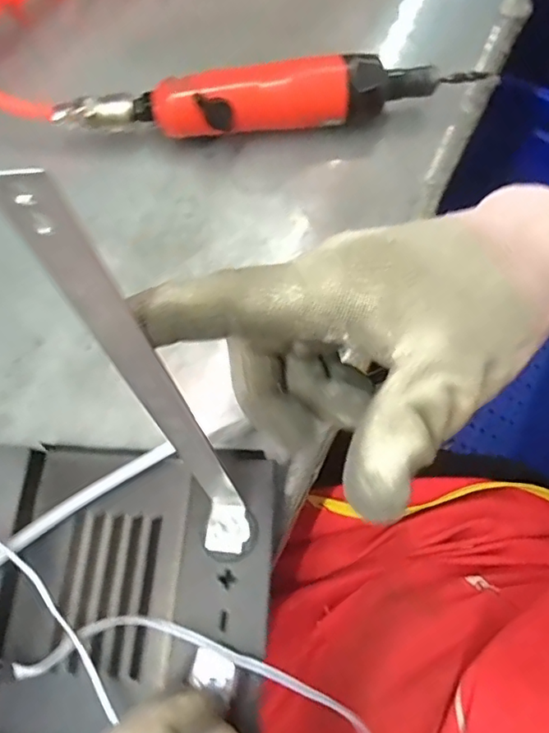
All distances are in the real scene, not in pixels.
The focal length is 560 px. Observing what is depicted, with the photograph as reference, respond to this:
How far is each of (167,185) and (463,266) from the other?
258 mm

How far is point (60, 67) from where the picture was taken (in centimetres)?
42.2

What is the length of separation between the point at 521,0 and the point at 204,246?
297mm

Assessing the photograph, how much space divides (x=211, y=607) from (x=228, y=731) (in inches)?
2.97

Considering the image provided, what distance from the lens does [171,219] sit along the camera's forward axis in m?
0.370

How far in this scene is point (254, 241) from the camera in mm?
369

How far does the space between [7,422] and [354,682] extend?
27.3cm

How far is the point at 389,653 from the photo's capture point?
362 millimetres

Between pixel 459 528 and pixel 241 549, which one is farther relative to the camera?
pixel 459 528

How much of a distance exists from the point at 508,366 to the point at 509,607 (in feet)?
0.788

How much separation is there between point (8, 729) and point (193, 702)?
12.8 centimetres

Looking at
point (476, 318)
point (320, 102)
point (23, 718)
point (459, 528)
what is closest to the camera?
point (476, 318)

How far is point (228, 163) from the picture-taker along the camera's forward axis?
37.7 cm

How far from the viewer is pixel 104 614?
11.77 inches

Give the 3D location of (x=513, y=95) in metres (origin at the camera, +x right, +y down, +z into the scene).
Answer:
(0.390, -0.442, 0.908)

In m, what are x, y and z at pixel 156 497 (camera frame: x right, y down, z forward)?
(-0.068, 0.076, 0.323)

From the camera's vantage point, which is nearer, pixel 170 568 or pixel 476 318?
pixel 476 318

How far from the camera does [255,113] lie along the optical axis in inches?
13.82

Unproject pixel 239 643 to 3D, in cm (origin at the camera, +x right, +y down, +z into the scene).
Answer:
(-1.8, 14.0, 28.3)

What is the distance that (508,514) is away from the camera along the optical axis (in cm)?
40.4

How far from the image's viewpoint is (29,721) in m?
0.285

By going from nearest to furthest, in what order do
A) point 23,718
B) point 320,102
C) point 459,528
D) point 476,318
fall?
point 476,318 → point 23,718 → point 320,102 → point 459,528
